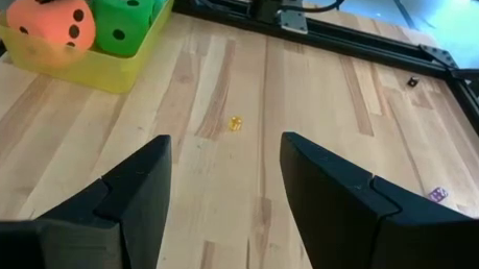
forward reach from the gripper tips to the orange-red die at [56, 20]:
32 cm.
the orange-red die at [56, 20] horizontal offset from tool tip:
Left by 18 cm.
